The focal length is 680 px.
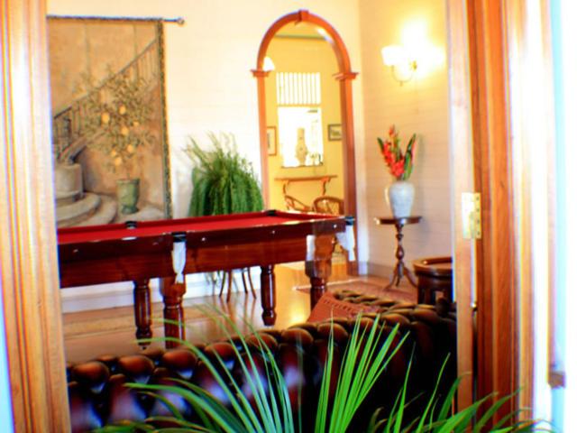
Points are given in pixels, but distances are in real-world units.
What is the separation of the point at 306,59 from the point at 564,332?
31.9 feet

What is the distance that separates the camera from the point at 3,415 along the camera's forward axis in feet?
3.88

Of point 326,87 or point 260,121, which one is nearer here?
point 260,121

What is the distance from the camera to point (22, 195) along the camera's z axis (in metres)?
1.18

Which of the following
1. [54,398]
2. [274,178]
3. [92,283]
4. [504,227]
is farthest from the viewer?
[274,178]

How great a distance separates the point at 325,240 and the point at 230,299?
6.51ft

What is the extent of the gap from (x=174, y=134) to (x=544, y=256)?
5.39 meters

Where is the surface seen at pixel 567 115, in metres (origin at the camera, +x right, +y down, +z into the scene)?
(0.65, -0.24, 1.58)

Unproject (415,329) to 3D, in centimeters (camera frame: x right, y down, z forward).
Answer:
(37, 33, 199)

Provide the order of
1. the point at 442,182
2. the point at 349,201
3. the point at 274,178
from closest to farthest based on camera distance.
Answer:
1. the point at 442,182
2. the point at 349,201
3. the point at 274,178

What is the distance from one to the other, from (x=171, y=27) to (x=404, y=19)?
231cm

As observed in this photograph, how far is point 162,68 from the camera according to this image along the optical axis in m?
6.55

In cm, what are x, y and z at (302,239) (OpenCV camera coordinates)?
(10, 16, 464)

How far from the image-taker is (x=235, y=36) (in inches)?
273

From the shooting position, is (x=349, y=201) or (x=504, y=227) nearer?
(x=504, y=227)

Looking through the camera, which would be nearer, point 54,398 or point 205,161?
point 54,398

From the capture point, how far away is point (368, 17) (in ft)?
24.1

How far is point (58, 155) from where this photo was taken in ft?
20.2

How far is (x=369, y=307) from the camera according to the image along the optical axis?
251cm

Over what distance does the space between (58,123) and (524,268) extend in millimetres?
5351

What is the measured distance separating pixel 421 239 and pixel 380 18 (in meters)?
2.38

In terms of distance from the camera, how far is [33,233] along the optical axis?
47.1 inches

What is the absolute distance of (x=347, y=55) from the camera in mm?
7484
